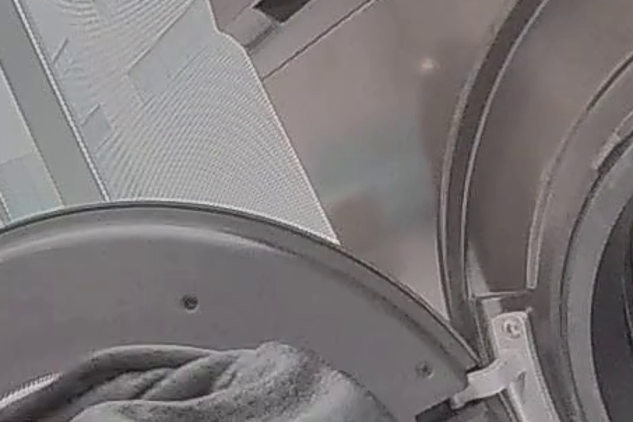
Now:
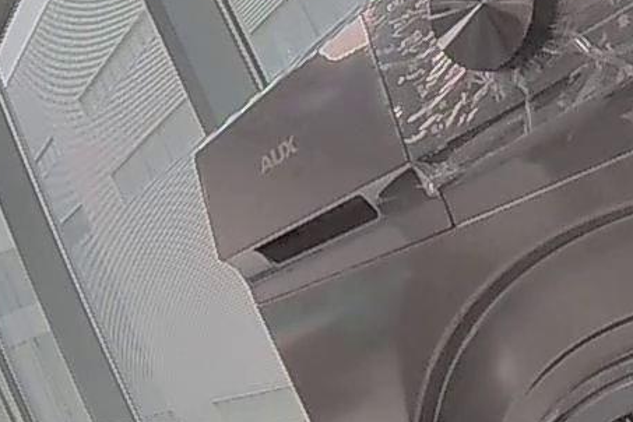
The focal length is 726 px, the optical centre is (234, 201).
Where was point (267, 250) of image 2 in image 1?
[269, 5]
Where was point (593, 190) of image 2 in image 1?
out of view
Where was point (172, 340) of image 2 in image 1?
hidden
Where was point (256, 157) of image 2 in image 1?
out of view
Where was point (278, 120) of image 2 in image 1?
out of view
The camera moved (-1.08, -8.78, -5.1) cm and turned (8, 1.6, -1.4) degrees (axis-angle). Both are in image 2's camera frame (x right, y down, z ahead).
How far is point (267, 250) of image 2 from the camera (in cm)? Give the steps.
Same point in image 1: (269, 5)
Lens distortion: small
Without the rotation = (269, 5) rotated by (-8, -1.6, 1.4) degrees = (251, 111)
Disparity in y = 111 - 250 = -139 px
Pixels from centre = 111 - 201 = -90 px
Depth = (focal length × move down - pixels from centre × move ahead) / disparity = (726 × (-8.78) - (-90) × (-5.1)) / (-139) = (-6374.28 - 459) / (-139) = -6833.28 / (-139) = 49.2 cm
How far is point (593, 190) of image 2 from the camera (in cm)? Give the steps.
Same point in image 1: out of view, so can't triangulate
Depth by eye ≈ 28.8 cm
